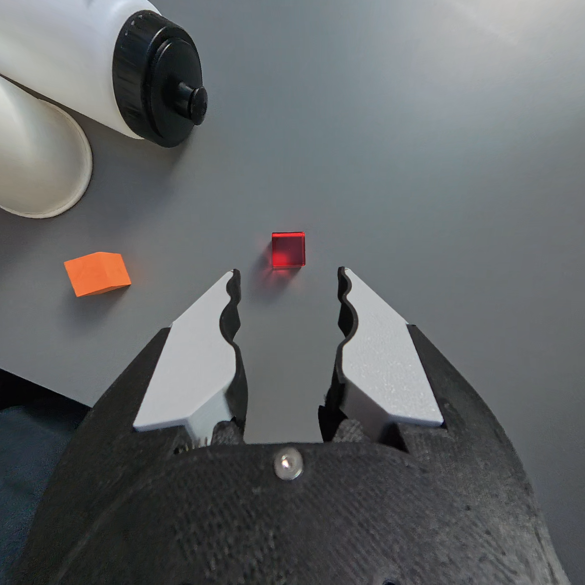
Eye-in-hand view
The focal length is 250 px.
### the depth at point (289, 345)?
20.7 centimetres.

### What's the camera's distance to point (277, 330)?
20.6 centimetres.

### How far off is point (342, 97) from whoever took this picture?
19.8 centimetres.

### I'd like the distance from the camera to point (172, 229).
19.8 centimetres.

